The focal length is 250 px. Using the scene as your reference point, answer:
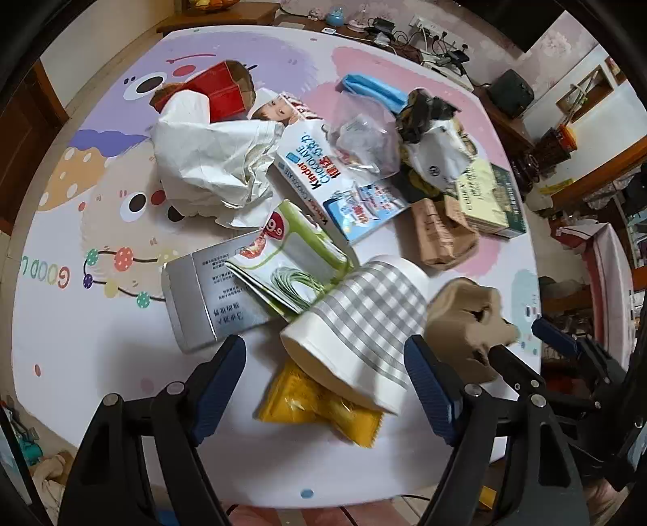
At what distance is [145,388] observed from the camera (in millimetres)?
135

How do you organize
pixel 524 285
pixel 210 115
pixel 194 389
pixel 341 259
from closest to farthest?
pixel 194 389 < pixel 341 259 < pixel 210 115 < pixel 524 285

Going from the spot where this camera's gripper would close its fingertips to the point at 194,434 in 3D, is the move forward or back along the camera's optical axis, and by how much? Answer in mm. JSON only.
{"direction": "back", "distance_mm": 71}

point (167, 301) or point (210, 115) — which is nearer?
point (167, 301)

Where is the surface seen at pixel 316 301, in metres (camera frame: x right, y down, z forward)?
(-0.004, 0.016, 0.142)

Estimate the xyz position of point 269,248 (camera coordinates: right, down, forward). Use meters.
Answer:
(-0.034, -0.016, 0.155)

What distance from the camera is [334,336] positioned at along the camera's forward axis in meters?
0.122

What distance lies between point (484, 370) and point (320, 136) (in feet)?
0.739

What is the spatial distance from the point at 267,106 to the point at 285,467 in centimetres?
29.2

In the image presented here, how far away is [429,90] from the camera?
0.305 metres

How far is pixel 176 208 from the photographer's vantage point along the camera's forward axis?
15.6 centimetres

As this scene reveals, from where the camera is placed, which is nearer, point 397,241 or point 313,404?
point 313,404

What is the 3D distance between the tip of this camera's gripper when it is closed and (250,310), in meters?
0.049

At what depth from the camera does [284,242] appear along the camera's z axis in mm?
150

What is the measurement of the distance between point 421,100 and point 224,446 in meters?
0.286

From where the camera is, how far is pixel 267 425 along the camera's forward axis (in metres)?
0.151

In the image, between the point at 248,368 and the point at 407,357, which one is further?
the point at 248,368

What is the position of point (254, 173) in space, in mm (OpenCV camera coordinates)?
(-40, -59, 134)

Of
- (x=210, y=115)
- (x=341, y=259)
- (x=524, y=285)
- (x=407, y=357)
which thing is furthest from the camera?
(x=524, y=285)

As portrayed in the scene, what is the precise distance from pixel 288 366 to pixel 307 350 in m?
0.036

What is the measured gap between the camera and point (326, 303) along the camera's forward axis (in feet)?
0.416

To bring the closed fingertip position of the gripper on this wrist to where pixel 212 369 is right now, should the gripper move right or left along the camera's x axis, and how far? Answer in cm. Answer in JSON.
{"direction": "left", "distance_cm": 4.3}

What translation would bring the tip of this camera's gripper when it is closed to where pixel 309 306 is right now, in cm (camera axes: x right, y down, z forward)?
(-0.7, -1.6, 1.1)

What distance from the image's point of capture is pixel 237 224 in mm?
154

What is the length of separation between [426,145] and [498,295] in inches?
5.30

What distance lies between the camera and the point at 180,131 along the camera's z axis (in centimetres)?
10.6

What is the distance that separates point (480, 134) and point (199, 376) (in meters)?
0.472
